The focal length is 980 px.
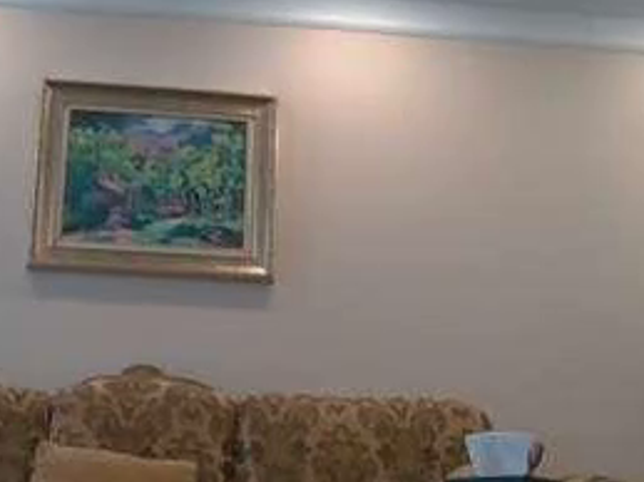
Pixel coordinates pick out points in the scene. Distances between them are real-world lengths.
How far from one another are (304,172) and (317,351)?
63.1 centimetres

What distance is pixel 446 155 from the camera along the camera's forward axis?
139.68 inches

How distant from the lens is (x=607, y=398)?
3.38 meters

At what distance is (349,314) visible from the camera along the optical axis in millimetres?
3282

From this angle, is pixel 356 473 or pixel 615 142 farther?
pixel 615 142

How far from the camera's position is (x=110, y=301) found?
3.13 meters

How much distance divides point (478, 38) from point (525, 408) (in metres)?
1.37

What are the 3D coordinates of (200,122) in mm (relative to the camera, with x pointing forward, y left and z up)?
(3384, 426, 405)

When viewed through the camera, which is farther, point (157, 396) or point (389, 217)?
point (389, 217)

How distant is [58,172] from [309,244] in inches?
34.57

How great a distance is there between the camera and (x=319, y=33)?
3606 mm

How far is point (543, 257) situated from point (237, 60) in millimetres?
1270

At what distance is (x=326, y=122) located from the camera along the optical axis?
3.49 m

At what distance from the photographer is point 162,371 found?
121.19 inches

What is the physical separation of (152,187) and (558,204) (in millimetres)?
1427

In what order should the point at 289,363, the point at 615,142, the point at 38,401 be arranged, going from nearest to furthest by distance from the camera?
1. the point at 38,401
2. the point at 289,363
3. the point at 615,142

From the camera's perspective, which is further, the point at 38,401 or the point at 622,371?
the point at 622,371

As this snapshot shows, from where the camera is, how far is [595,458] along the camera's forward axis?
10.811 ft

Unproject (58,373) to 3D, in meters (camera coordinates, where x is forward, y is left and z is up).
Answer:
(3.012, 0.838, -0.422)

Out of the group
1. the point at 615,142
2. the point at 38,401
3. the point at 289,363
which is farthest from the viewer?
the point at 615,142

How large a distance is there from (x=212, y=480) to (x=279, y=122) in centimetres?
132.9

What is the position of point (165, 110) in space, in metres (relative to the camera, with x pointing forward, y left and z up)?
(3.366, 0.544, 0.447)

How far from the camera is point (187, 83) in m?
3.43
